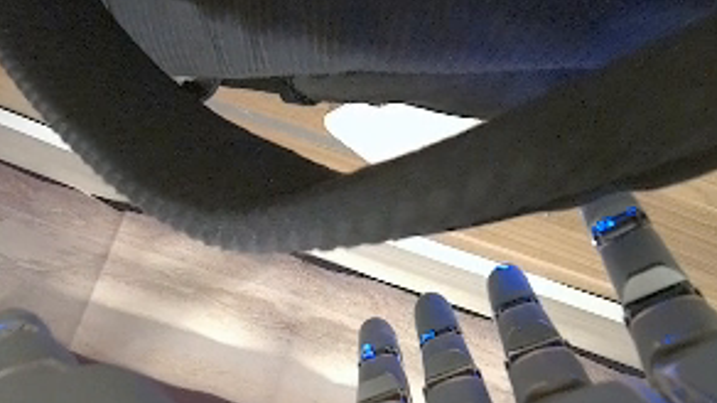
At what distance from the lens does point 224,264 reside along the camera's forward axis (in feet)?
1.976

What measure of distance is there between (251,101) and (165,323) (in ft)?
0.844

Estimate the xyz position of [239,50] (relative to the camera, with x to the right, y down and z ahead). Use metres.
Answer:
(-0.059, -0.066, 0.273)

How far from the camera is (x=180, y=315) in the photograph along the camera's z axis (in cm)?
58.0

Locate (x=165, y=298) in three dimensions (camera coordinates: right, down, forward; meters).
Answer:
(-0.218, 0.101, 0.588)

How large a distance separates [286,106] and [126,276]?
0.949 feet

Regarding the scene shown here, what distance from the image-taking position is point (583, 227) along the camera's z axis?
0.477 meters

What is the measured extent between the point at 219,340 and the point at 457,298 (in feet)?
0.866

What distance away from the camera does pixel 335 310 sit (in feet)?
1.948

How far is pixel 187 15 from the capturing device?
0.881 feet

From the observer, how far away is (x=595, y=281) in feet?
1.829

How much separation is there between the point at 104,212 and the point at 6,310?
154mm

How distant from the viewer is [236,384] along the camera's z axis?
1.895 feet

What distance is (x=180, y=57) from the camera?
0.294m

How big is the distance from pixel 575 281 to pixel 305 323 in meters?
0.284

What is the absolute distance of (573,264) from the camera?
1.771 feet

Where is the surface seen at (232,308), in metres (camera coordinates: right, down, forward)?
(-0.142, 0.110, 0.585)
